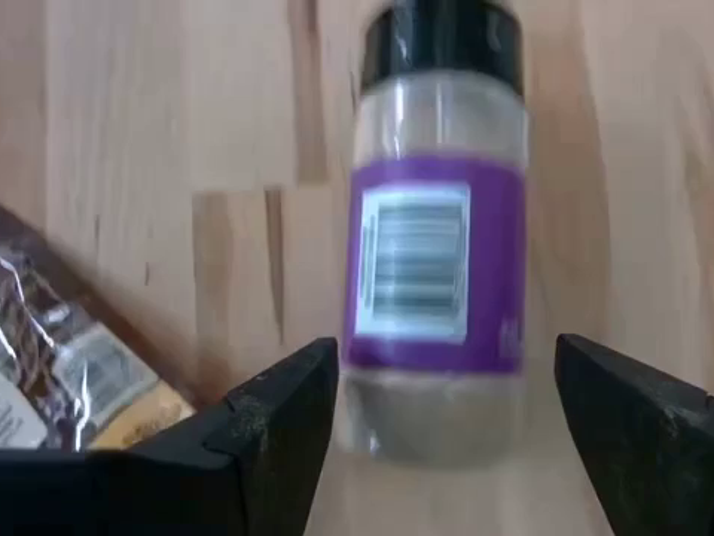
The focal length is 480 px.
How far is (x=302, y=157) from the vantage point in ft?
0.516

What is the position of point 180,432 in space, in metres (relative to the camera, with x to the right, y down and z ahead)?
(-0.023, 0.022, 0.066)

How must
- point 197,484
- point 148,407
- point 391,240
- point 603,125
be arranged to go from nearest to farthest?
point 197,484 → point 391,240 → point 148,407 → point 603,125

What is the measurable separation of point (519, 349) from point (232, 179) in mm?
102

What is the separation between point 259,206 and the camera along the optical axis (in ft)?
0.510

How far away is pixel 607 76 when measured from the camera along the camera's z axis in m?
0.159

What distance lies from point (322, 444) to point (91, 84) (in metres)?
0.139

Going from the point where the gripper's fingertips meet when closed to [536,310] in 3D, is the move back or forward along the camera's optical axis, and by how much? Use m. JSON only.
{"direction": "forward", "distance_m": 0.041}

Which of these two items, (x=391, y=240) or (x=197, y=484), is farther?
(x=391, y=240)

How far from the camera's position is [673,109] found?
157 mm

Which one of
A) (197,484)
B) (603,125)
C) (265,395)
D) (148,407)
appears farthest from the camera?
(603,125)

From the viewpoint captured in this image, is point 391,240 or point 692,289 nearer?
point 391,240

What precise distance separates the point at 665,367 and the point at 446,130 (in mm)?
106

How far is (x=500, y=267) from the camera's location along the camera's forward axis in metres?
0.106

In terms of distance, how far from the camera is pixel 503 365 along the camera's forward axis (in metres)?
0.104

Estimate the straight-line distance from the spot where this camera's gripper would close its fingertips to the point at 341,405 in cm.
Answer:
4.8

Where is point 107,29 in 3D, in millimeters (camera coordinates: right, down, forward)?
(-81, -78, 164)

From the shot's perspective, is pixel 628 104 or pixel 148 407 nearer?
pixel 148 407

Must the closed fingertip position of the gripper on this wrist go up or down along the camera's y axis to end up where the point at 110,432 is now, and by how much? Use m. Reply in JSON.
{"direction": "down", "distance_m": 0.022}

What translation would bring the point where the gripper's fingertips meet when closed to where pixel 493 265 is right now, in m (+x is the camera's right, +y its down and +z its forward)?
(0.011, -0.021, -0.003)

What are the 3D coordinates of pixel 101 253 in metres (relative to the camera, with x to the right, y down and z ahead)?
(-0.078, -0.004, 0.154)

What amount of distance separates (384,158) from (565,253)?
2.92 inches

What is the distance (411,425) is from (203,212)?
9.4cm

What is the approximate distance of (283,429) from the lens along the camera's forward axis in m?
0.075

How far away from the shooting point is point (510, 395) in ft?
0.347

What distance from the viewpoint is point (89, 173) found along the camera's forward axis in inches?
6.20

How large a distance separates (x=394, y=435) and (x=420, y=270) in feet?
0.121
